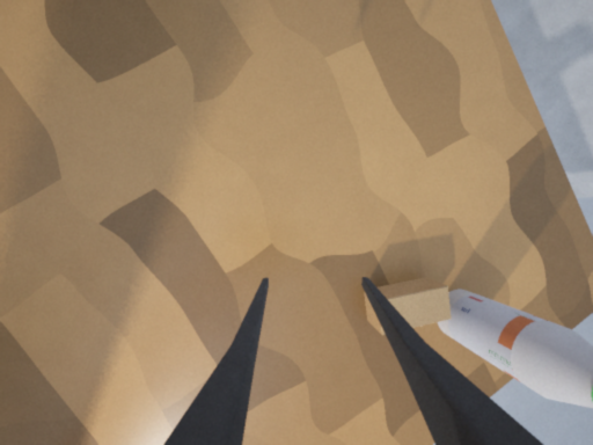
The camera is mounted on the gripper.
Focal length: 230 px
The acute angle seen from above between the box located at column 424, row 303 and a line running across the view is 8°.
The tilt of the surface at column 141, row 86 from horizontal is 0°.
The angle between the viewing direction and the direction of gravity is 9°.
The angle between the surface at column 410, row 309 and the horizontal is 0°.
